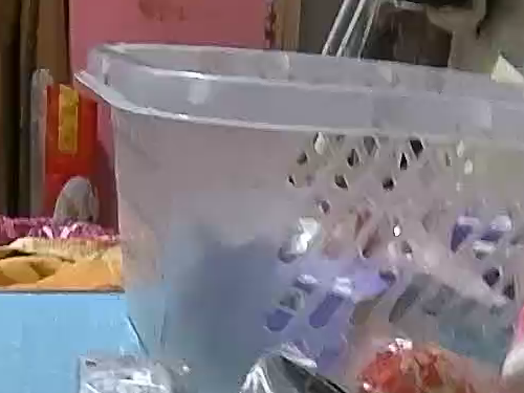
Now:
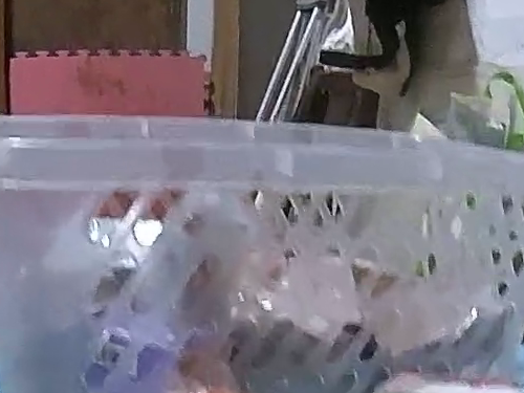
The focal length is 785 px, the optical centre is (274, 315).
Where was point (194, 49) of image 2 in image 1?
out of view
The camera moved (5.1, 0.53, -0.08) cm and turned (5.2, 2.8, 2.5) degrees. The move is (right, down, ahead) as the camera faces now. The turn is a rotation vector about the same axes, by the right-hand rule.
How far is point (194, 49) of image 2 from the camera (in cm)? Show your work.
Match in image 1: out of view, so can't triangulate
Depth ≈ 282.2 cm
